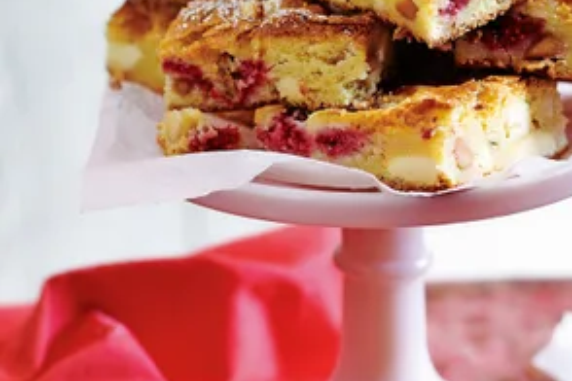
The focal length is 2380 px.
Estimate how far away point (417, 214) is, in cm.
61.4
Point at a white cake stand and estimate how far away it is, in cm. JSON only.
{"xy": [390, 343], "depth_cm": 69.9}
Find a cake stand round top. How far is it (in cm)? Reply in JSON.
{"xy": [407, 205], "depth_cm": 61.3}
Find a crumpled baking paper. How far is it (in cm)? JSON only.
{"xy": [222, 172], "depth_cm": 62.3}
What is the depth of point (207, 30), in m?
0.656
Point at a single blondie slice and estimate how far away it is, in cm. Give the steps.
Pixel: (429, 131)
Edges: (261, 142), (561, 123)
Apparent size = √((561 − 261)² + (142 − 123)²) = 301 px
True size ≈ 7.9 cm
Distance = focal length × true size / apparent size = 2380 × 7.9 / 301 = 62.5 cm
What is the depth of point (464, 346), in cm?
80.4
